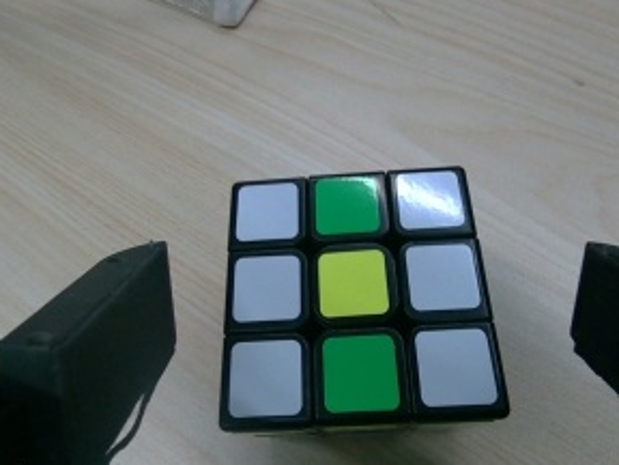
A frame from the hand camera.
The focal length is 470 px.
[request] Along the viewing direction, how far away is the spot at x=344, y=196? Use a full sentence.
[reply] In camera coordinates, the spot at x=344, y=196 has a depth of 4.3 inches.
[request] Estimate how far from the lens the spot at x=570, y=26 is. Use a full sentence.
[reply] The distance from the camera to the spot at x=570, y=26 is 7.8 inches.
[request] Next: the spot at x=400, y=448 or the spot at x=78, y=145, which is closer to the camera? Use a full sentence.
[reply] Comparing the spot at x=400, y=448 with the spot at x=78, y=145, the nearer to the camera is the spot at x=400, y=448.
